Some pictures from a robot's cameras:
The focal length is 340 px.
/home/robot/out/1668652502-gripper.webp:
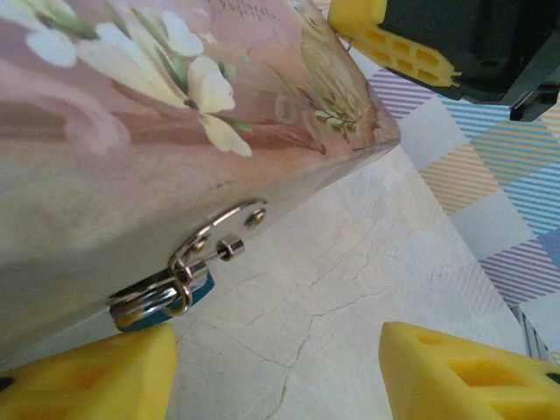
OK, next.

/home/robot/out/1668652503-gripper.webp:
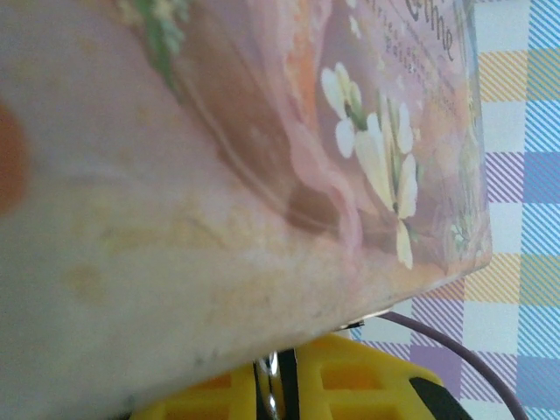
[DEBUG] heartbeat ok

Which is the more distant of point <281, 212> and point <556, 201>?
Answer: Point <556, 201>.
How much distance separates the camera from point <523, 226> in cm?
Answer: Approximately 59.0 cm.
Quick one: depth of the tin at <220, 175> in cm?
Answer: Approximately 5.2 cm.
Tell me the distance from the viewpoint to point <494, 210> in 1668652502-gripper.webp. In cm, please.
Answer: Approximately 52.9 cm.
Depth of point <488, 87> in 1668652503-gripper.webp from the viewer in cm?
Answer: Approximately 60.2 cm.
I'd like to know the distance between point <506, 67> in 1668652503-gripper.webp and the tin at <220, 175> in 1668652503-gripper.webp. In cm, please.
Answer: Approximately 72.8 cm.
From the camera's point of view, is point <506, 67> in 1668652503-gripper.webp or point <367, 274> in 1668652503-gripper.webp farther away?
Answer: Point <506, 67> in 1668652503-gripper.webp.
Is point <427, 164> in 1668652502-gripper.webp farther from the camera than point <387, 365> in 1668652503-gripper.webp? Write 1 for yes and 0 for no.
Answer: 1
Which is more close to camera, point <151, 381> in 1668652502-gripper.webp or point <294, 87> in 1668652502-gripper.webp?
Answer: Point <151, 381> in 1668652502-gripper.webp.
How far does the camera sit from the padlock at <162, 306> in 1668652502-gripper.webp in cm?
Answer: Approximately 8.0 cm.
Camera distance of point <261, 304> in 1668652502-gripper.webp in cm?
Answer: Approximately 15.9 cm.
